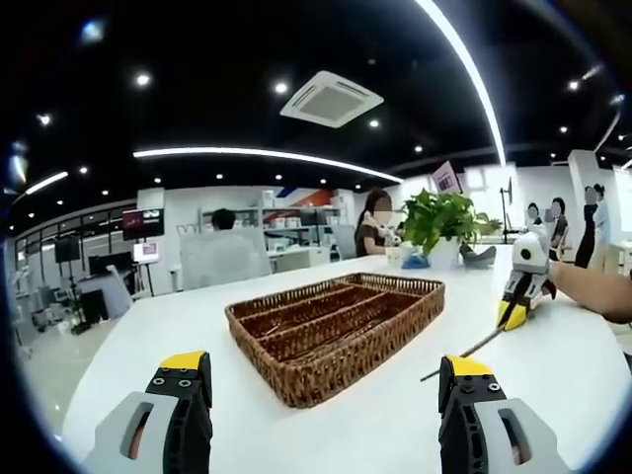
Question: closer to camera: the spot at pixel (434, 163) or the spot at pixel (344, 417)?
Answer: spot at pixel (344, 417)

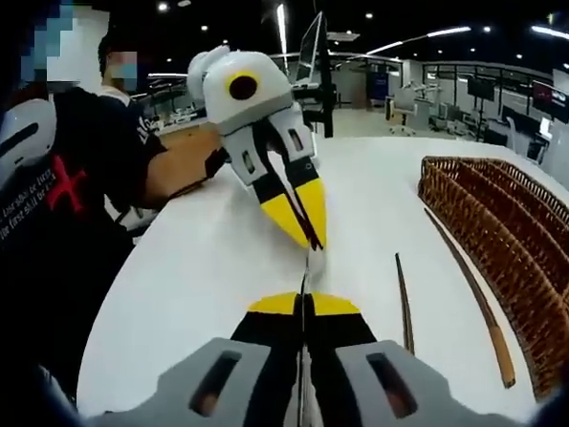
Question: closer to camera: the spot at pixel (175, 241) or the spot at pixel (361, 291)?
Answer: spot at pixel (361, 291)

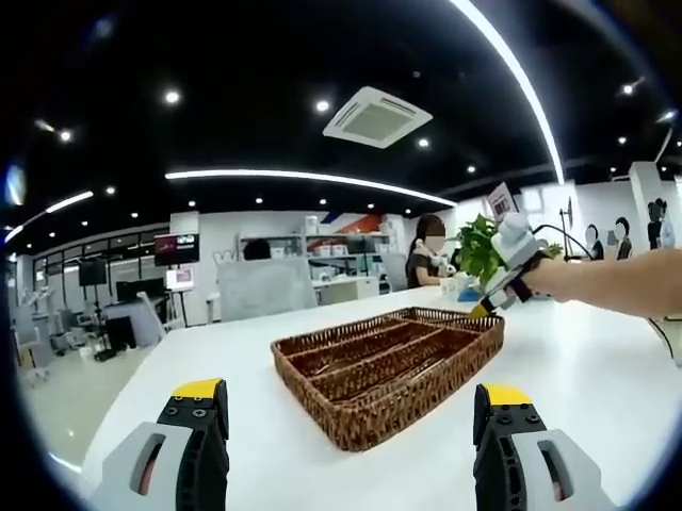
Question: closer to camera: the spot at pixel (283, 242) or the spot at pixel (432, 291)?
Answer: spot at pixel (432, 291)

